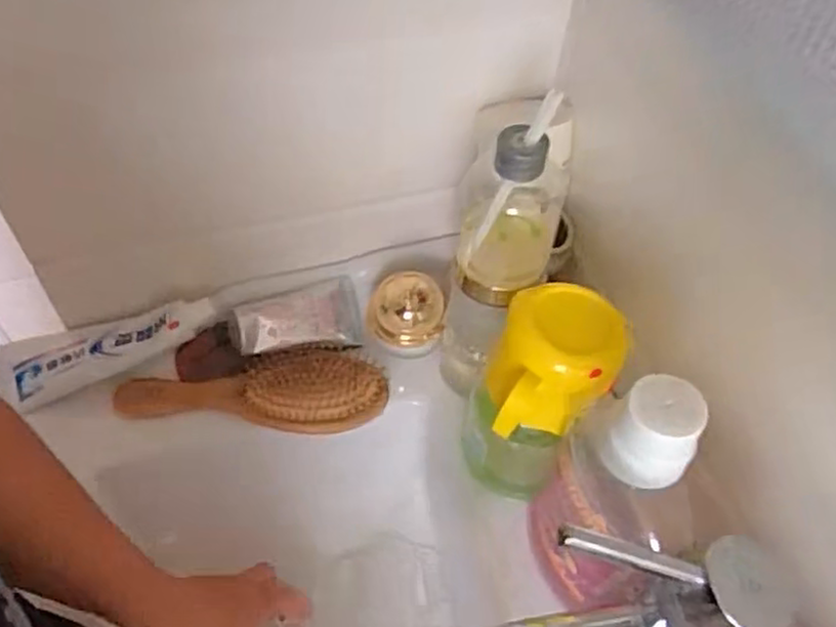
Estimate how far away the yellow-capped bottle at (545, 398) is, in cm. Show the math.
Edge pixels: (588, 287), (500, 494)
Physical size ≈ 14.9 cm
Size in pixels = sqrt((588 - 500)^2 + (494 - 287)^2) = 225 px
Focal length ≈ 730 px
Depth = focal length * physical size / size in pixels = 730 * 14.9 / 225 = 48.3 cm
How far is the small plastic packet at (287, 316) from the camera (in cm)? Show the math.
Edge pixels: (229, 322), (362, 309)
Physical size ≈ 11.2 cm
Size in pixels = sqrt((362 - 229)^2 + (322 - 309)^2) = 134 px
Depth = focal length * physical size / size in pixels = 730 * 11.2 / 134 = 61.0 cm
